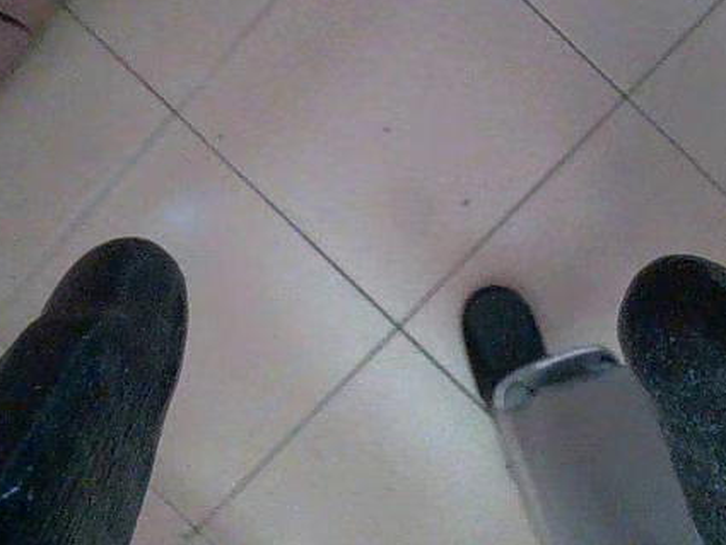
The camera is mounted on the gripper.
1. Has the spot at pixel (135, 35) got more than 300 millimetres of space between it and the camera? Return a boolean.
true
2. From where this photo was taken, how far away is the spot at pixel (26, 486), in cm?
6
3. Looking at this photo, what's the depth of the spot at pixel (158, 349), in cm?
9
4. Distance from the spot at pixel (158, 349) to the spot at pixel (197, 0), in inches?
24
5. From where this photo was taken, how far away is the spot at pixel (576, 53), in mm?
609
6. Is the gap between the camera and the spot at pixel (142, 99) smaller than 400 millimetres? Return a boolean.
false
